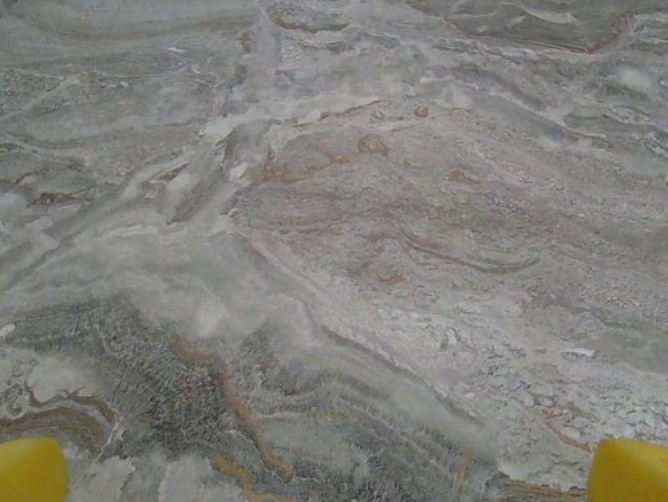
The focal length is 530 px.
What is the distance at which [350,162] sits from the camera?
233 millimetres

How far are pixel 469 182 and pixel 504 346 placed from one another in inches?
3.07

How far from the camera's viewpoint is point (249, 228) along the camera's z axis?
0.21 meters

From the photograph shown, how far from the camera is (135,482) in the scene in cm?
14.7

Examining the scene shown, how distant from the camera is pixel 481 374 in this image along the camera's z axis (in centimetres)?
16.8

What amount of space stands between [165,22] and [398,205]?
0.20 m

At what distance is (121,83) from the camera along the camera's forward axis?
0.28 m

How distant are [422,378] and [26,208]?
17.9 cm

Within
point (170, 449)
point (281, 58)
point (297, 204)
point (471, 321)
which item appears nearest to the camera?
point (170, 449)

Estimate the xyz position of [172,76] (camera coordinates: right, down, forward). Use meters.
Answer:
(-0.087, -0.093, 0.281)

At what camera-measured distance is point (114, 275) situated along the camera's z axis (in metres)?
0.20

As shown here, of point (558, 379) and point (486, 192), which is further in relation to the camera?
point (486, 192)

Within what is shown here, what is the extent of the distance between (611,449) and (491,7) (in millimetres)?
296

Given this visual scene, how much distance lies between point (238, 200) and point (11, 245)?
0.09m

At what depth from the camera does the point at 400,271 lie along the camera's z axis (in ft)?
0.64

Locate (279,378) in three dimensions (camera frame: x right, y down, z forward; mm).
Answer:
(-18, 41, 168)

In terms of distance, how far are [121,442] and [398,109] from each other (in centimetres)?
18.9

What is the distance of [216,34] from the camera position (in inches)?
12.12

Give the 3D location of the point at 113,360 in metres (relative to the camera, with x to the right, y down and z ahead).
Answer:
(-0.074, 0.037, 0.173)

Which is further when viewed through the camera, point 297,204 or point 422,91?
point 422,91

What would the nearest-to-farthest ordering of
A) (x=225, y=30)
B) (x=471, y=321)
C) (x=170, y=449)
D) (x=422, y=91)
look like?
(x=170, y=449), (x=471, y=321), (x=422, y=91), (x=225, y=30)

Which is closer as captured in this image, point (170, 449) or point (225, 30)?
point (170, 449)

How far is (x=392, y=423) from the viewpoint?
0.16m
